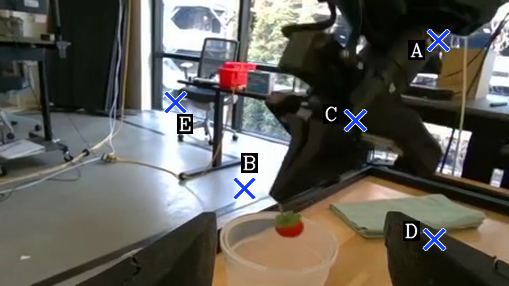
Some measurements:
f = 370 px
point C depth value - 0.30 m
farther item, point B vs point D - point B
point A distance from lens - 0.36 m
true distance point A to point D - 0.33 m
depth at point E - 4.84 m
